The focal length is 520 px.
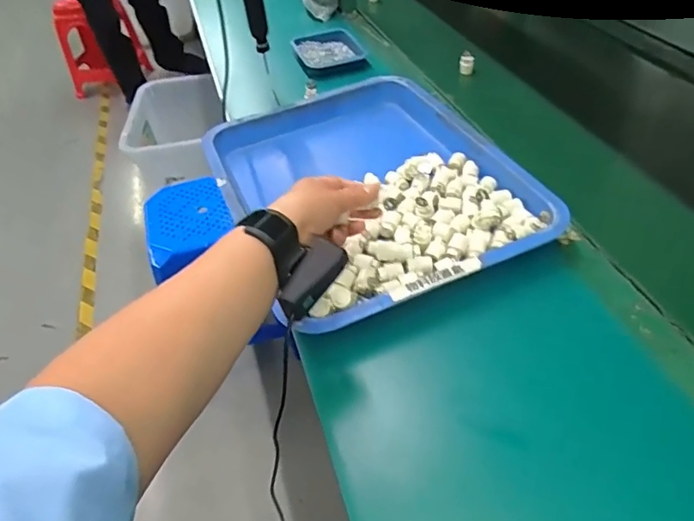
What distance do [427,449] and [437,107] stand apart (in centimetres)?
48.7

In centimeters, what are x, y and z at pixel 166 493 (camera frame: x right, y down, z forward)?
(-40.5, 52.2, 115.4)

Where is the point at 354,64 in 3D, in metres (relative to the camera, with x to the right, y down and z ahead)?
(0.014, -0.362, 0.955)

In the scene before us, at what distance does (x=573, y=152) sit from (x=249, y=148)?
52.3 cm

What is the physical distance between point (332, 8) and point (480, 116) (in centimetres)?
45.8

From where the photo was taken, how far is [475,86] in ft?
3.020

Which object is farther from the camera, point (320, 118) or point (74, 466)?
point (320, 118)

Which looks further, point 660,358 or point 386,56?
point 386,56

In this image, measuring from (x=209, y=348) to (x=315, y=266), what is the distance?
0.359ft

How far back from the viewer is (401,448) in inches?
19.73

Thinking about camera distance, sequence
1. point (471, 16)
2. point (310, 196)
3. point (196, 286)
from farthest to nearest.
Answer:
1. point (471, 16)
2. point (310, 196)
3. point (196, 286)

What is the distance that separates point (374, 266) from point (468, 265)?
0.101 meters

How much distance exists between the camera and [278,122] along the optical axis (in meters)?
0.792

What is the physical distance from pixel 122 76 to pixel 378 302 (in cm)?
248.4

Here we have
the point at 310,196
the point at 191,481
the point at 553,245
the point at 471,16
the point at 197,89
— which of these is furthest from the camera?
the point at 197,89

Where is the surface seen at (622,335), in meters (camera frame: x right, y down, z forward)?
(0.265, 0.072, 0.495)

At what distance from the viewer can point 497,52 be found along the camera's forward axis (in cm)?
133.0

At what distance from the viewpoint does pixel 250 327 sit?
406 millimetres

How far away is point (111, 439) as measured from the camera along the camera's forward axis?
28.1 centimetres

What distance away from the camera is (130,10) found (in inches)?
93.63

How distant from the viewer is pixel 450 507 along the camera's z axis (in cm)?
47.1

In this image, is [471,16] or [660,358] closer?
[660,358]

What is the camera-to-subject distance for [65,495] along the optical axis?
23.5 centimetres
